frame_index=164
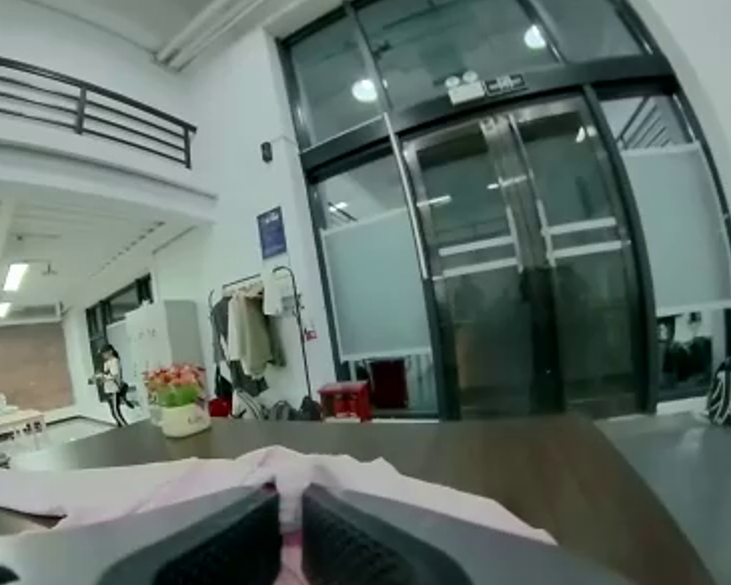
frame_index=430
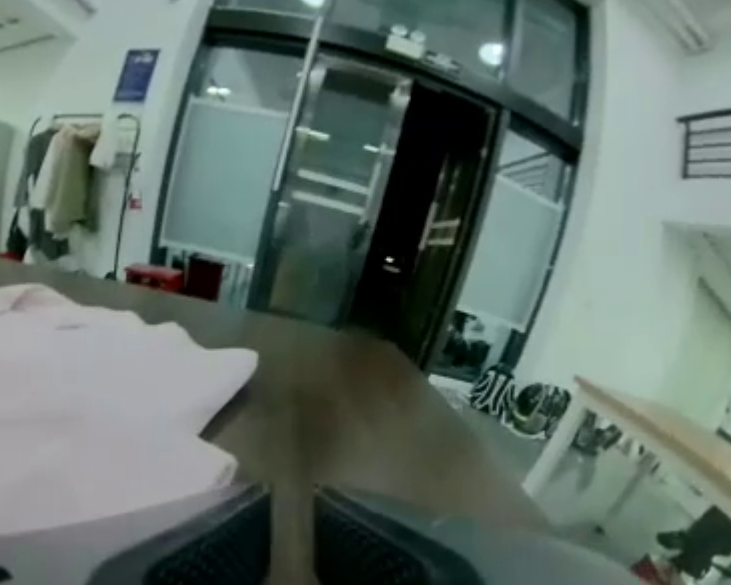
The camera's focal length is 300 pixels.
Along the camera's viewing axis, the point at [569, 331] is 2.65 meters out.
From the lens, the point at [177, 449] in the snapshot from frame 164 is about 0.51 meters away.
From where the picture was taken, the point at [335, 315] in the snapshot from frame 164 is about 2.90 meters away.
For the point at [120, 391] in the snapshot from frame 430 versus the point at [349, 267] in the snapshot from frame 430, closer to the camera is the point at [120, 391] in the snapshot from frame 430.
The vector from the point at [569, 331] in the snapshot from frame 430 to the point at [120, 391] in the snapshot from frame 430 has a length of 3.25 meters.
